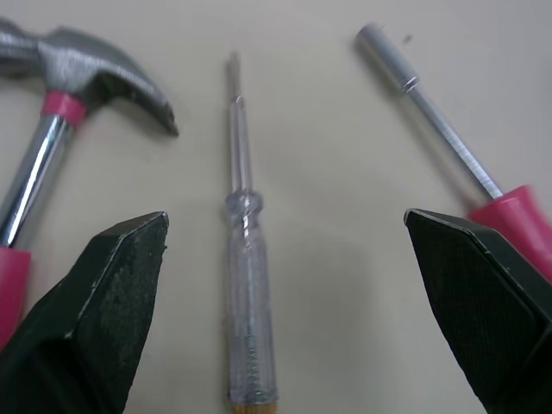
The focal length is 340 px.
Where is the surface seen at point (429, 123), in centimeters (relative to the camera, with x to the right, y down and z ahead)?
(6.2, -3.4, 13.6)

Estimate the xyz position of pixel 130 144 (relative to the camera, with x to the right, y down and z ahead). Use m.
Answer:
(-0.055, -0.024, 0.126)

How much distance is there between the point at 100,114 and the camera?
0.418 ft

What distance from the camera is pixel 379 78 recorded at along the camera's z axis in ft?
0.47

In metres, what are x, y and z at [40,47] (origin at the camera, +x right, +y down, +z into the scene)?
(-0.088, -0.060, 0.125)

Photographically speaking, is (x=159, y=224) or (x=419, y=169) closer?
(x=159, y=224)

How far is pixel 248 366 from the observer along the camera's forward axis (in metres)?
0.10

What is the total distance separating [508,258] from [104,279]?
7.6 cm

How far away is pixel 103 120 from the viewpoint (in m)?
0.13

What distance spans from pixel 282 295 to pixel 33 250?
84mm

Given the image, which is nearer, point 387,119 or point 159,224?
point 159,224

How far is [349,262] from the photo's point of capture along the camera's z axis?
0.377 feet

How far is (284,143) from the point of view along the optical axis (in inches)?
5.14

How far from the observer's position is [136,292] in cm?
7.4

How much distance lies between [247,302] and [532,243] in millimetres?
99

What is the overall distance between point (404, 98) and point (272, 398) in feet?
0.40

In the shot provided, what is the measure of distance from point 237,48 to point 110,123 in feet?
0.20

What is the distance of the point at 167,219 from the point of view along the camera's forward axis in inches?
3.82

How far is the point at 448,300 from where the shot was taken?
7.7cm

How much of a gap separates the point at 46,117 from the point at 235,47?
0.256 feet
